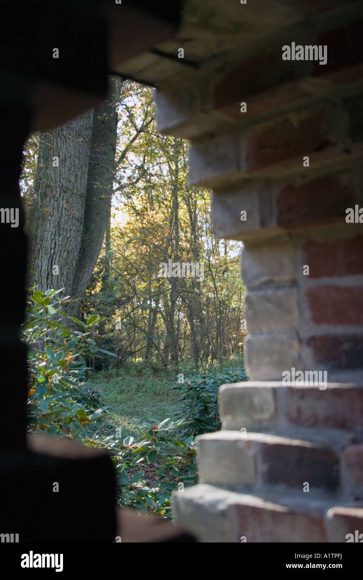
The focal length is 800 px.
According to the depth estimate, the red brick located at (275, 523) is 938 mm from the camera.
